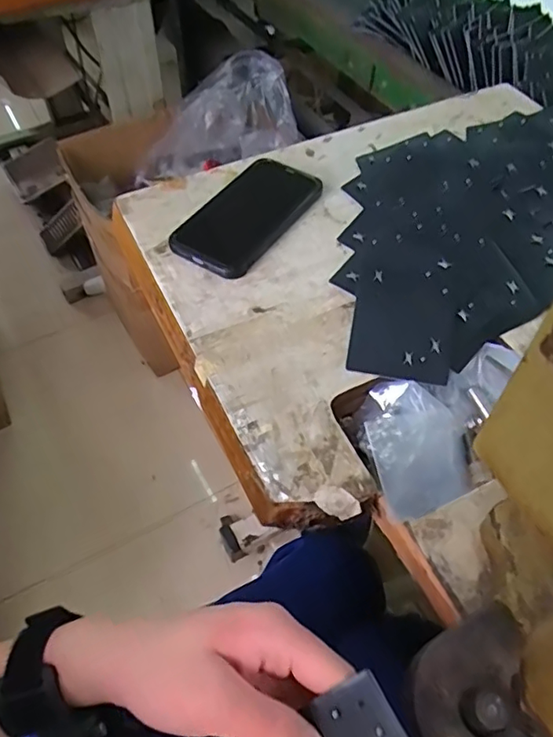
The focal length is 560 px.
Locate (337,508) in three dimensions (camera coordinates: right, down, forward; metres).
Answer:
(0.039, 0.091, 0.360)

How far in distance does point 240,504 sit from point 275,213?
0.779 metres

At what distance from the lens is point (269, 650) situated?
26.1 cm

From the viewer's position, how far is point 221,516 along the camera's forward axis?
116.0cm

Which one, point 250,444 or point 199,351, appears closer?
point 250,444

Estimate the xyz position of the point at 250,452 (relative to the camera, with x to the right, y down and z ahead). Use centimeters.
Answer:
(-1.8, 5.8, 37.9)

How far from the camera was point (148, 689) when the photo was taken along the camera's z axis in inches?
9.80

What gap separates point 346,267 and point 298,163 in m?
0.175

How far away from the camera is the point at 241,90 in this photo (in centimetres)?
122.1

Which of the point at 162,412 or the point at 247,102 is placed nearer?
the point at 247,102

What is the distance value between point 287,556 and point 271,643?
28.8cm

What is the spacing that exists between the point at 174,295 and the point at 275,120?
0.823m

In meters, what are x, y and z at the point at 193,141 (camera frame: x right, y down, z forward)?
(-0.167, -0.459, 1.123)

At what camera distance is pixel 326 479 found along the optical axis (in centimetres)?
36.6

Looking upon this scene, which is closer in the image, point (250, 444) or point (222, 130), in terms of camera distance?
point (250, 444)

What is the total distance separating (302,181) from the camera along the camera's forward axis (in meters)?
0.543

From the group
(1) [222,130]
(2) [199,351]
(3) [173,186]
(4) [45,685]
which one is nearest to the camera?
(4) [45,685]

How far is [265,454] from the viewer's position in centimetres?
37.7

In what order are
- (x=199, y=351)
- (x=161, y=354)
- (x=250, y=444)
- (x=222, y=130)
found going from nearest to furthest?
(x=250, y=444) → (x=199, y=351) → (x=222, y=130) → (x=161, y=354)

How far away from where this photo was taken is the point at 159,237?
503 mm

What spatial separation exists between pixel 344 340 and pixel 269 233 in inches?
5.29

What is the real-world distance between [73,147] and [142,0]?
0.316 metres

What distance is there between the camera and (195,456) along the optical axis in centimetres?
148.8
